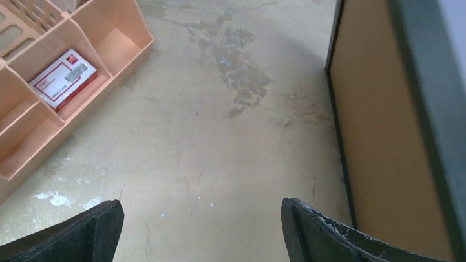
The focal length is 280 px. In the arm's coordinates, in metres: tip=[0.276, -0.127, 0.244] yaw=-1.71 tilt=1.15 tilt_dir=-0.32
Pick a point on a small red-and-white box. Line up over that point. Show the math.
Small red-and-white box: at (70, 72)
Spot straight below the gripper: (142, 225)
Error right in the image ≈ -0.100 m
Error up in the image ≈ 0.167 m
Image right, in the arm's axes = (cos(yaw), sin(yaw)) = (cos(-1.71), sin(-1.71)) = (-0.139, -0.990)
Image up, in the arm's axes = (-sin(yaw), cos(yaw)) = (0.990, -0.139)
Move = error right * image right + error up * image up = -0.100 * (-0.139, -0.990) + 0.167 * (0.990, -0.139) = (0.179, 0.076) m
Goal = tip + move = (0.276, -0.127) + (0.179, 0.076) = (0.455, -0.051) m
Length of the move = sqrt(0.179^2 + 0.076^2) = 0.194 m
Already lined up (within 0.02 m)? 0.194 >= 0.02, so no
